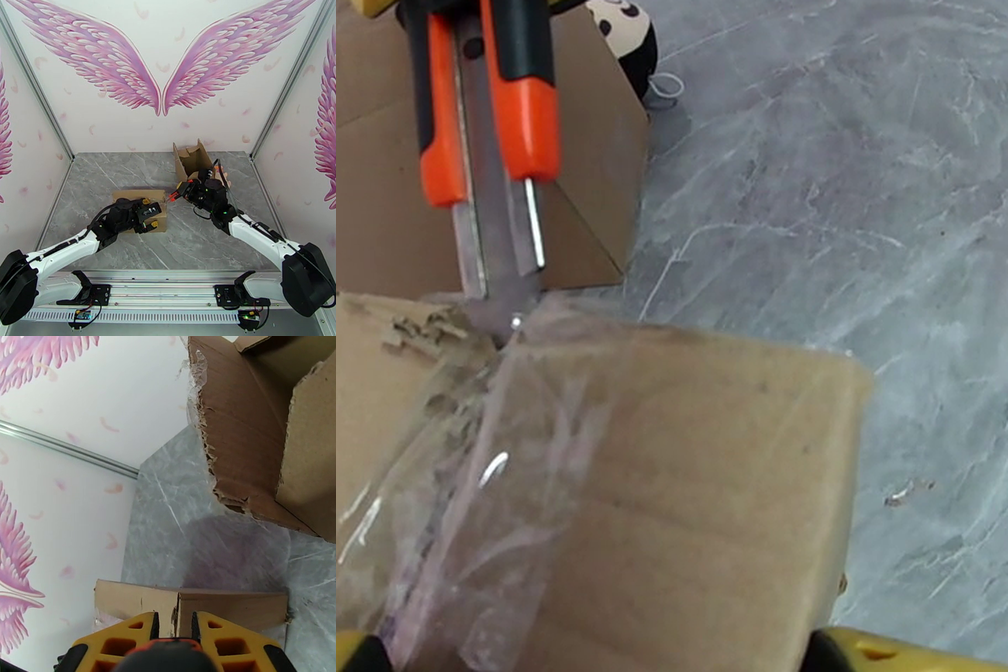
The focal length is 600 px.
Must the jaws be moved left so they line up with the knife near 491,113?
yes

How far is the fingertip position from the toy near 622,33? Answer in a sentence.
From the end effector fingertips to the toy near 622,33 it is 14.9 inches.

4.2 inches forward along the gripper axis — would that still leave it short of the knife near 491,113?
no

